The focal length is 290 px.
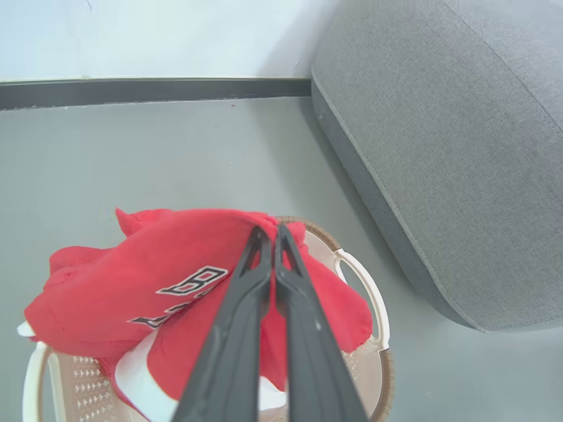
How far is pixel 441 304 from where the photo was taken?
0.413m

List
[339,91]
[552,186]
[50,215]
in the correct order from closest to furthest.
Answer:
1. [552,186]
2. [50,215]
3. [339,91]

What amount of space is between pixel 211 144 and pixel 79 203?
23.8cm

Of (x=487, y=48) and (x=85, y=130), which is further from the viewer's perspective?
(x=85, y=130)

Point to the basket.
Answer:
(361,281)

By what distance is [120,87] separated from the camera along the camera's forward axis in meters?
0.475

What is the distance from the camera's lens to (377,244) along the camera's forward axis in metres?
0.553

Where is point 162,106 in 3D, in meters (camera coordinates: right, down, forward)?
(-0.223, -0.196, 0.528)

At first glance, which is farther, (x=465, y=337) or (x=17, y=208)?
(x=465, y=337)

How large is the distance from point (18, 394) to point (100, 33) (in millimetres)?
470

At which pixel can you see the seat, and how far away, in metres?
[479,170], 0.338 metres

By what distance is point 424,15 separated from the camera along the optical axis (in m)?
0.371

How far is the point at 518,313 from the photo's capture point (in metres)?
0.339

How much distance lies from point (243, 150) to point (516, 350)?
0.674 meters

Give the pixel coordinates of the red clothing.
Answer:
(156, 293)

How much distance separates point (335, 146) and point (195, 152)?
257mm

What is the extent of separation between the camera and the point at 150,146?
1.567ft

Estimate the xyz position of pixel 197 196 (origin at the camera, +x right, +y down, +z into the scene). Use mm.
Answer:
(-138, -23, 465)

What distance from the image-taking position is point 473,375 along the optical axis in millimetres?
495

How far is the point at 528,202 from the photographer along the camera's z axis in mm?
306
